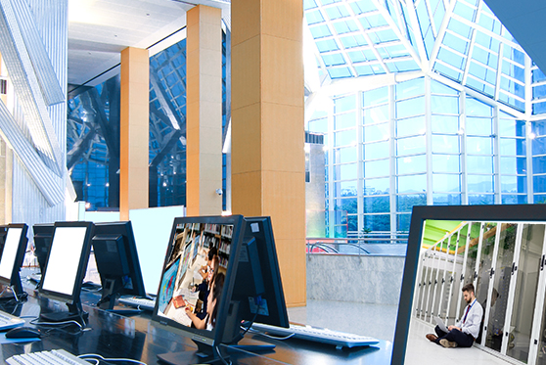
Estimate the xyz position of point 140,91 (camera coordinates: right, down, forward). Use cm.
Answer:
(-393, -269, 1774)

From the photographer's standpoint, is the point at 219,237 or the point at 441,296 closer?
the point at 441,296

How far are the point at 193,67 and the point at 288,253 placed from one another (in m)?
7.77

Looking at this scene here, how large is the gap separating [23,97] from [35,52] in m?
1.30

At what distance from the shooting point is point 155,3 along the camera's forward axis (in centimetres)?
1469

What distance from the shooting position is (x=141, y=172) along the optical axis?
16.9m

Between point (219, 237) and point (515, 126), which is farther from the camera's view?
point (515, 126)

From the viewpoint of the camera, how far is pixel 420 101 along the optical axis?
18953mm

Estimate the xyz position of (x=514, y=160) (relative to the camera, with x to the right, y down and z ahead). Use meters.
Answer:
(7.72, -0.69, 20.12)

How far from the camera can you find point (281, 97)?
7.69 metres

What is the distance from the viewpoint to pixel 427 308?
1.15 metres

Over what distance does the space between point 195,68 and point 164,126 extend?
15.0 meters

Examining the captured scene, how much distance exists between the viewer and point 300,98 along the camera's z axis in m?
7.92

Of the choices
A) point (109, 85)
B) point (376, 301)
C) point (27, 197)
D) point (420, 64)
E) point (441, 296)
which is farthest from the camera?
point (109, 85)

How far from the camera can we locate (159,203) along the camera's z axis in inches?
1146

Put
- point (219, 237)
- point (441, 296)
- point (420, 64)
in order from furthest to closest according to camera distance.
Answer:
point (420, 64)
point (219, 237)
point (441, 296)

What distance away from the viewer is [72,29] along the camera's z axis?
54.8ft

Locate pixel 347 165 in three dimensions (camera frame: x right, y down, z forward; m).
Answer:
(2.49, -0.55, 20.61)

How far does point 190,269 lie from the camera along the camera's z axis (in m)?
2.01

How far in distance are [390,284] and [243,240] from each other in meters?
6.53

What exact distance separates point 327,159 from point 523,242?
65.5ft

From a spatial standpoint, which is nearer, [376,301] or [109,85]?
[376,301]

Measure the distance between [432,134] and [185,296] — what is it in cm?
1745
